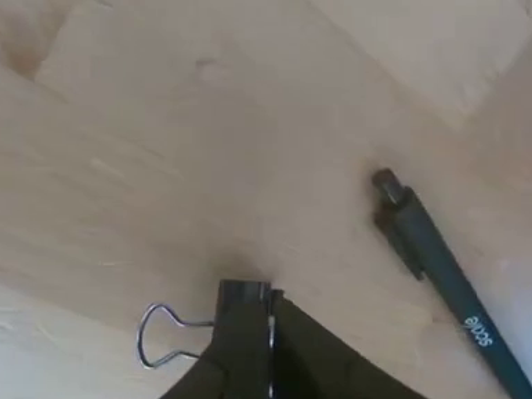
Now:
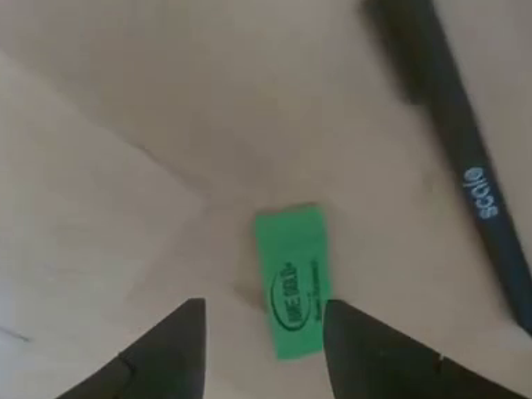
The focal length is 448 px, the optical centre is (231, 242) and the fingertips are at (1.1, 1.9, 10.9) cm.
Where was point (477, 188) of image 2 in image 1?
[475, 328]
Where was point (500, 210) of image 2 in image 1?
[495, 341]
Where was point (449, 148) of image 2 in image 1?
[451, 306]
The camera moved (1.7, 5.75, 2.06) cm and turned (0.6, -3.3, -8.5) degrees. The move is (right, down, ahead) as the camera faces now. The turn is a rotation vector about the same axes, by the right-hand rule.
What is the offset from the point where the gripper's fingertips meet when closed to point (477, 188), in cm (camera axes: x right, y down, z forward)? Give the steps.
In image 1: (475, 328)
Lens distortion: small
Without the rotation = (475, 328) rotated by (-0.6, 3.3, 8.5) degrees = (494, 374)
Shift in y = 374 - 188 = 186 px
Pixels from centre = 374 - 242 = 132 px
Depth = (focal length * move down - pixels from centre * move ahead) / shift = (448 * 5.75 - 132 * 2.06) / 186 = (2576 - 271.92) / 186 = 2304.08 / 186 = 12.4 cm
Right of the camera = (x - centre x) * depth / focal length = (477 - 231) * 12.4 / 448 = 6.8 cm
Down from the camera = (y - centre y) * depth / focal length = (188 - 242) * 12.4 / 448 = -1.5 cm
Offset = (right, down, depth) - fingertips = (6.8, -1.5, 12.4) - (1.1, 1.9, 10.9) = (5.7, -3.4, 1.5) cm
Between the fingers? no
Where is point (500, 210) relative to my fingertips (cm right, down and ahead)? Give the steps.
In image 1: (495, 341)
Lens distortion: small
Without the rotation = (495, 341) rotated by (-0.6, 3.3, 8.5) degrees = (513, 391)
Shift in y = 391 - 210 = 181 px
Pixels from centre = 391 - 242 = 149 px
Depth = (focal length * move down - pixels from centre * move ahead) / shift = (448 * 5.75 - 149 * 2.06) / 181 = (2576 - 306.94) / 181 = 2269.06 / 181 = 12.5 cm
Right of the camera = (x - centre x) * depth / focal length = (500 - 231) * 12.5 / 448 = 7.5 cm
Down from the camera = (y - centre y) * depth / focal length = (210 - 242) * 12.5 / 448 = -0.9 cm
Offset = (right, down, depth) - fingertips = (7.5, -0.9, 12.5) - (1.1, 1.9, 10.9) = (6.4, -2.8, 1.6) cm
Between the fingers? no
